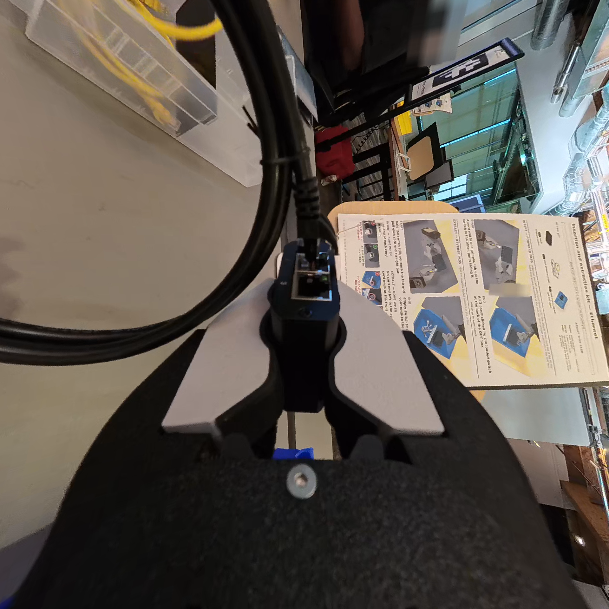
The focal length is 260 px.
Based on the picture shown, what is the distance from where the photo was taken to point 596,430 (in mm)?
3914

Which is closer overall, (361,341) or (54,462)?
(361,341)

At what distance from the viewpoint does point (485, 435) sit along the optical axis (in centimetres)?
6.1

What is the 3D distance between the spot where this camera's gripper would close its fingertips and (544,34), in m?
6.88

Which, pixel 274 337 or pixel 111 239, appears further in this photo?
pixel 111 239

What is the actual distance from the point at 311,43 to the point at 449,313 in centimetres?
119.0

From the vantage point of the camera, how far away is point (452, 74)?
2.737 feet

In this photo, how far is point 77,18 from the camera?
0.20m

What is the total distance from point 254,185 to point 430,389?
444 millimetres

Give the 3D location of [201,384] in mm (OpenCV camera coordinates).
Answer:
(-29, 23, 72)

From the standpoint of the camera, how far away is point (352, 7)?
2.729 feet

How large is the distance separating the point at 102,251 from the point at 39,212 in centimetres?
4.9

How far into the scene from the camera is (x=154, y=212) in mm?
293

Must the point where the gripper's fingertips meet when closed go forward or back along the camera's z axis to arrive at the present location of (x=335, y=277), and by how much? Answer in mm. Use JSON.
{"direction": "back", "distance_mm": 47}

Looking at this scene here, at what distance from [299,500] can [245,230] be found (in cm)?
42.1

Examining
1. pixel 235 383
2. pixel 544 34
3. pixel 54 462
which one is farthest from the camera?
pixel 544 34

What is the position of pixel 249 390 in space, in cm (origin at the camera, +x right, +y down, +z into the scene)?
(-1.5, 2.4, 7.1)

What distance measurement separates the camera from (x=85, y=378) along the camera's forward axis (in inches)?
8.70

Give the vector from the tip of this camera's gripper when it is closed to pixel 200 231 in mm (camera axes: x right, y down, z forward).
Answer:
(-140, -88, 203)

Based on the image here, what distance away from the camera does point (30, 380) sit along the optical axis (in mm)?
193

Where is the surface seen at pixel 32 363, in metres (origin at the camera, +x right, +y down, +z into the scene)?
(-0.079, 0.017, 0.074)

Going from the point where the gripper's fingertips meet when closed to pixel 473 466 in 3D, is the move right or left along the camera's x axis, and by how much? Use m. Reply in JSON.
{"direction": "right", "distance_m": 0.037}

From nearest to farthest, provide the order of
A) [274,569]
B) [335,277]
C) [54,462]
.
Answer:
1. [274,569]
2. [335,277]
3. [54,462]

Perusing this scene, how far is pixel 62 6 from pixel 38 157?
11.0 centimetres

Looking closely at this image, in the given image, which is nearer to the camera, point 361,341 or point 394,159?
point 361,341

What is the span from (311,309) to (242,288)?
0.089ft

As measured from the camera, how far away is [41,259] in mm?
206
